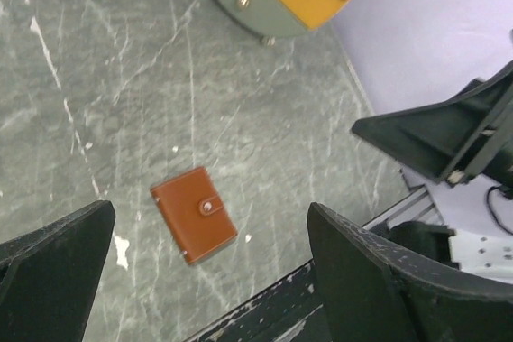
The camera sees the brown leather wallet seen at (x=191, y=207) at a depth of 44.8 centimetres.
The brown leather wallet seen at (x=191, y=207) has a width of 7.8 centimetres.
